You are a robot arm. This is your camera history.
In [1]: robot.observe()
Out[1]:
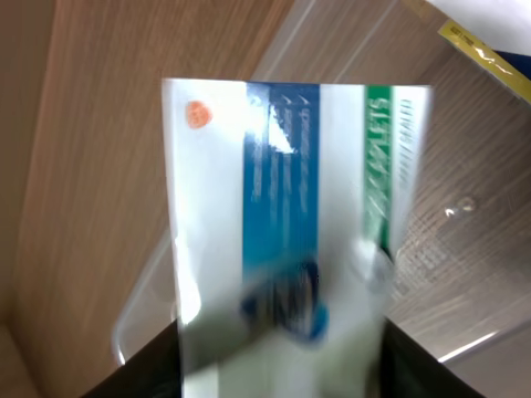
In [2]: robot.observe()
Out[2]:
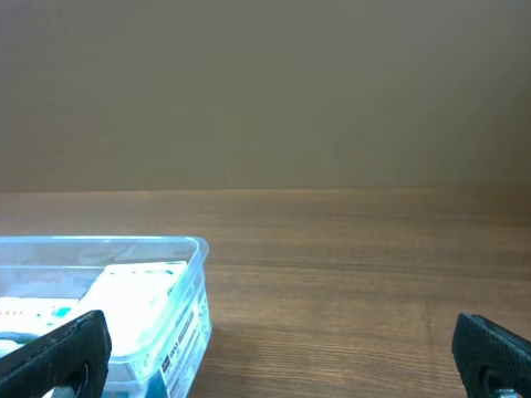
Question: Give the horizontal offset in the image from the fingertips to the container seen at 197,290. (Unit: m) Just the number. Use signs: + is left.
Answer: +0.078

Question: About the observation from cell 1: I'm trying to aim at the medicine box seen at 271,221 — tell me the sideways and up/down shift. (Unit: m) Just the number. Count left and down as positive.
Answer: (+0.003, -0.038)

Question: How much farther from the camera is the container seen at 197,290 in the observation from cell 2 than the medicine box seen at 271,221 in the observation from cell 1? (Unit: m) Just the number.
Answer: 0.227

